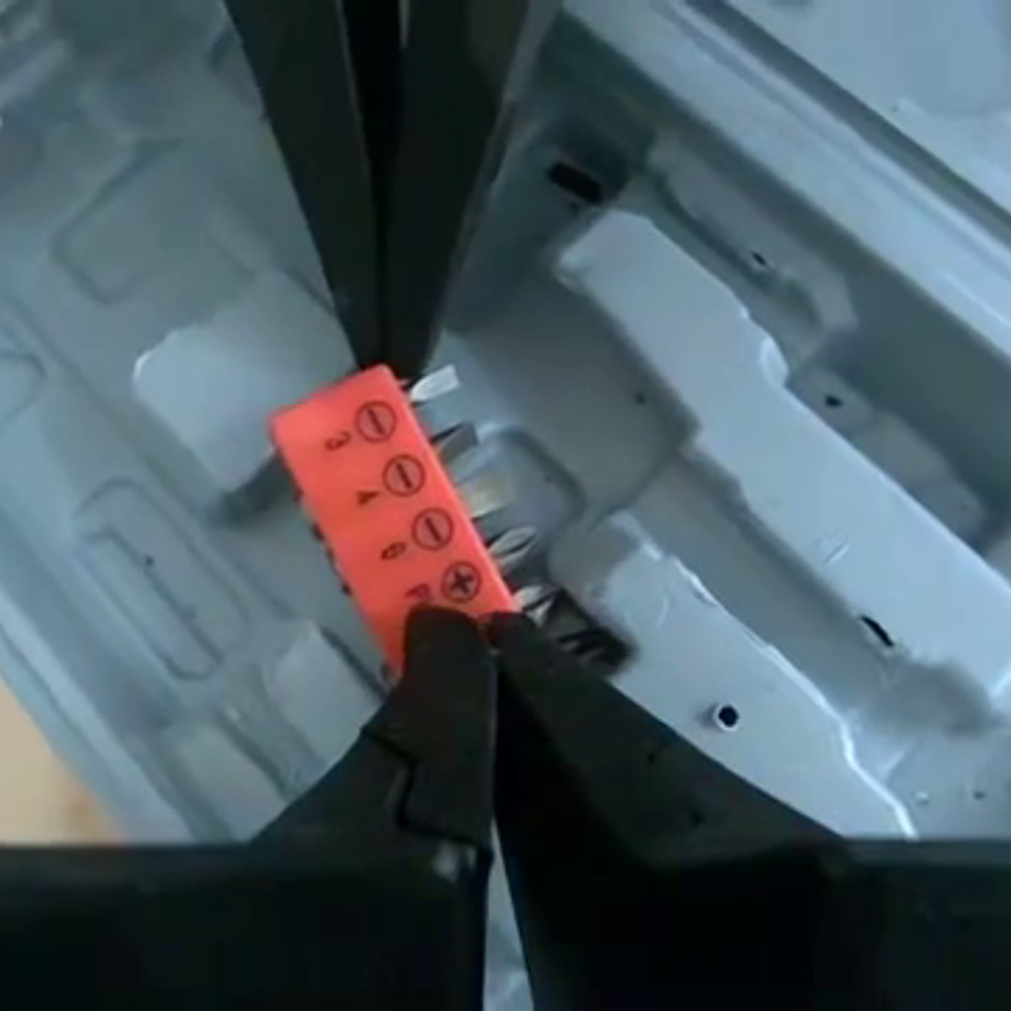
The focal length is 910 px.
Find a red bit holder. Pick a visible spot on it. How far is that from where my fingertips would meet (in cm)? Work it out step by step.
Where the fingertips would meet: at (498, 663), depth ≈ 10.9 cm
Red bit holder: at (363, 461), depth ≈ 11.7 cm
Ahead = object depth - fingertip depth = 11.7 - 10.9 = 0.8 cm
Right of the fingertips ≈ -1.7 cm
Down from the fingertips ≈ -2.4 cm
Total distance = √(ahead² + right² + down²) = √(0.8² + (-1.7)² + (-2.4)²) = 3.0 cm
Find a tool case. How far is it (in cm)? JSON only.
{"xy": [869, 417], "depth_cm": 13.5}
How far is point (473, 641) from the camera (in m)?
0.10
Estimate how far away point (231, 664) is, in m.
0.13
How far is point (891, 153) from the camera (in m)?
0.13
